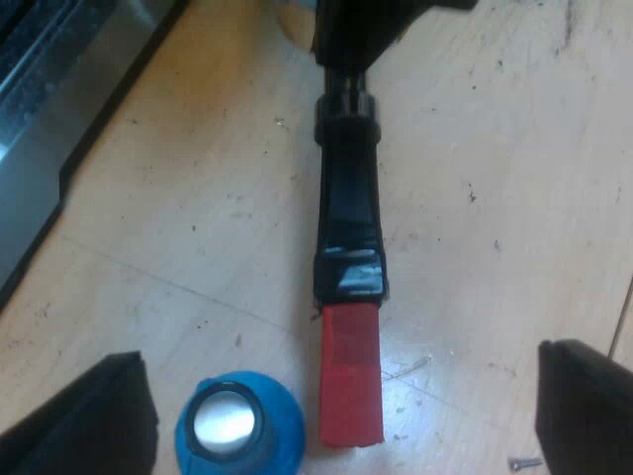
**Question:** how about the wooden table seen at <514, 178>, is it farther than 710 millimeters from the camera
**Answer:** No.

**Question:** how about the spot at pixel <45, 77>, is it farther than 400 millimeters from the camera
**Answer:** No.

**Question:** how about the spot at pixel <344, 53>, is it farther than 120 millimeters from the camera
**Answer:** Yes.

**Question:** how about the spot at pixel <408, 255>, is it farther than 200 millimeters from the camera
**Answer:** Yes.

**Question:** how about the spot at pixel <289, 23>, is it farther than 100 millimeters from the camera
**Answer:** Yes.

